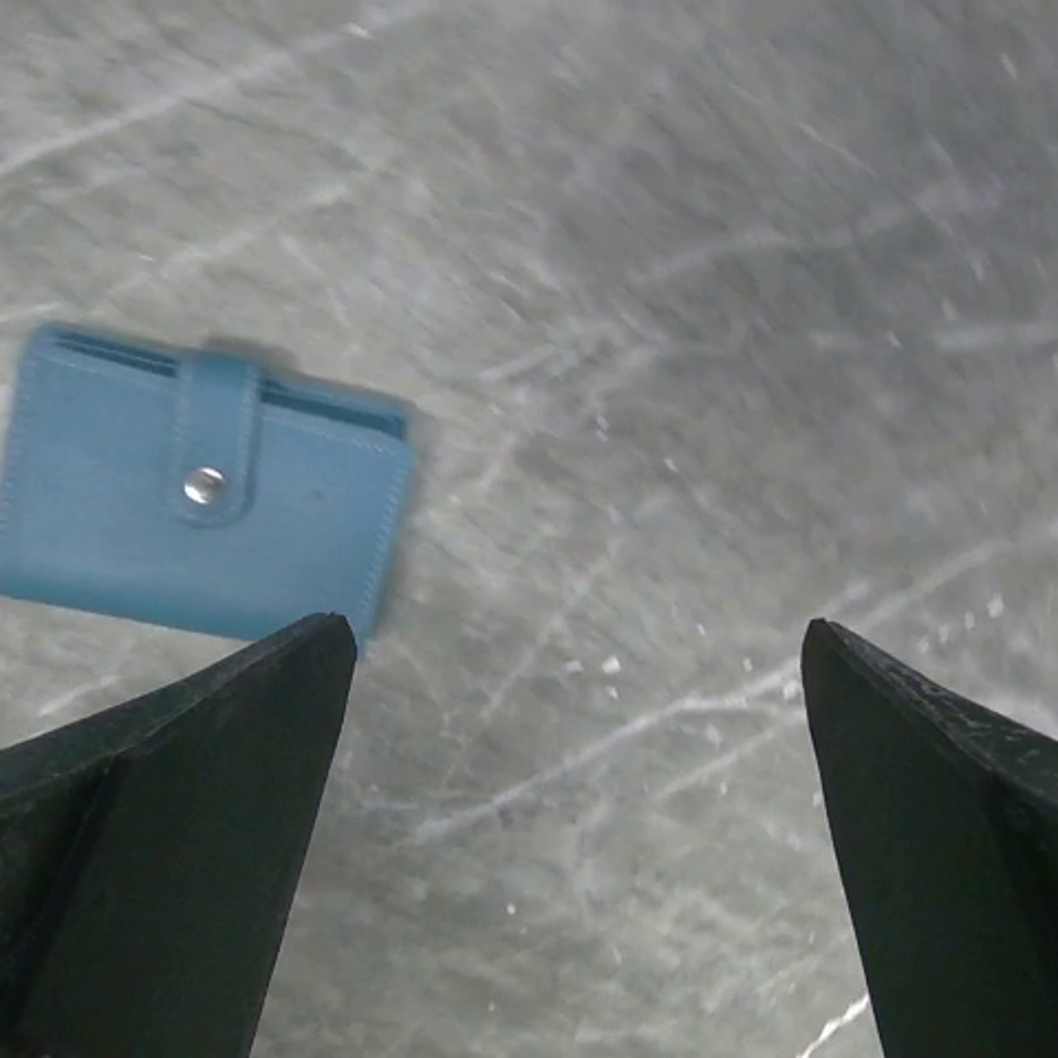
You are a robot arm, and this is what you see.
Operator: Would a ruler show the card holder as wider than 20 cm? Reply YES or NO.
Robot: NO
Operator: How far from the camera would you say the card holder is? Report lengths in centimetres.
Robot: About 23.9 cm from the camera.
